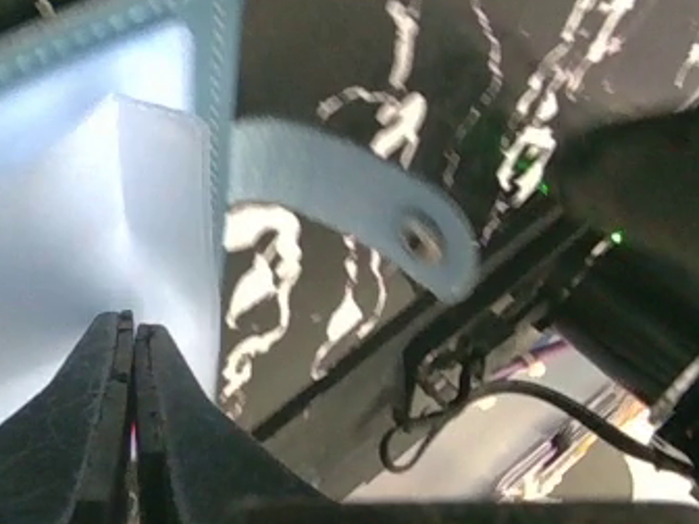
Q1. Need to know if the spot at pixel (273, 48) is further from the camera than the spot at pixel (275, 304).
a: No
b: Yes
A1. a: No

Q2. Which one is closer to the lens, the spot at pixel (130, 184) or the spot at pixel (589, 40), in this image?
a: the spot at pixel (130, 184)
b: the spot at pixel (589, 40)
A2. a: the spot at pixel (130, 184)

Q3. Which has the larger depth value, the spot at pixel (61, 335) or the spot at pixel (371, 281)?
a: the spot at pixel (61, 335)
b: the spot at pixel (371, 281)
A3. b: the spot at pixel (371, 281)

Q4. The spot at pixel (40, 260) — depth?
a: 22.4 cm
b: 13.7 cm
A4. b: 13.7 cm

